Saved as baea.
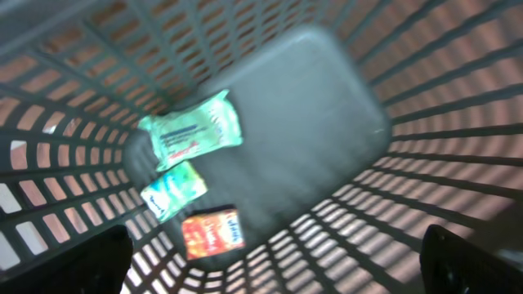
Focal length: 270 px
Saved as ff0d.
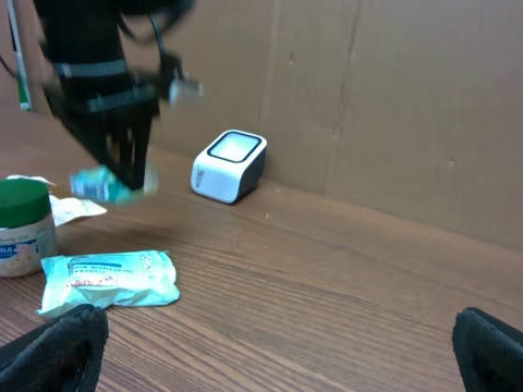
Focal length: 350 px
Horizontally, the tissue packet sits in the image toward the left.
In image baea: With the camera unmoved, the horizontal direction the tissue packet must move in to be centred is right.
